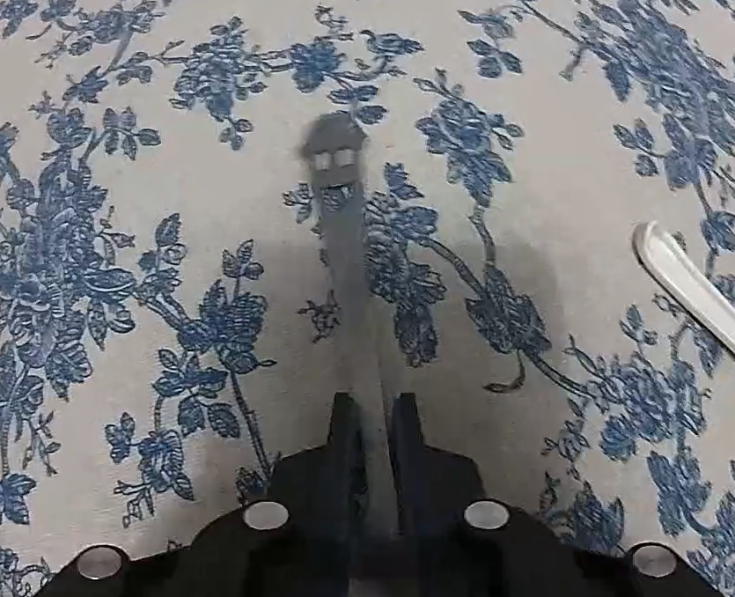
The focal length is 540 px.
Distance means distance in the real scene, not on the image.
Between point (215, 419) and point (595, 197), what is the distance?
0.126 metres

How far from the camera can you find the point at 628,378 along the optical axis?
0.439 feet

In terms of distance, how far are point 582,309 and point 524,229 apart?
0.028 m

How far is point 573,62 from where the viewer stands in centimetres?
17.0

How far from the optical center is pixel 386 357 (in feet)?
0.451

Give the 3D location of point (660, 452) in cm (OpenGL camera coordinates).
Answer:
(7.9, -4.2, -12.7)

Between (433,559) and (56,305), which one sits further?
(56,305)

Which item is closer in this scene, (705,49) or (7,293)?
(7,293)

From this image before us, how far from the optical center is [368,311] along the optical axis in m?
0.141

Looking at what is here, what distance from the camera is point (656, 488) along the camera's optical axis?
124 millimetres

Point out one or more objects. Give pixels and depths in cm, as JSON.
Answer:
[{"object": "metal spoon", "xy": [340, 240], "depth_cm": 14.8}]

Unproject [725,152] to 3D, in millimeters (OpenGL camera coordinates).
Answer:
(128, 51, -158)

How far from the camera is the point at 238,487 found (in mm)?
127

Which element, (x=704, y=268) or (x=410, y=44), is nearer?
(x=704, y=268)

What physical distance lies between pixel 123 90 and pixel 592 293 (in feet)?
0.553

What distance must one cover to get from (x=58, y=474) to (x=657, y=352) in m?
0.170

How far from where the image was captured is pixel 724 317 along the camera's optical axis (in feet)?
0.436

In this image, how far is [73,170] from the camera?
0.522ft
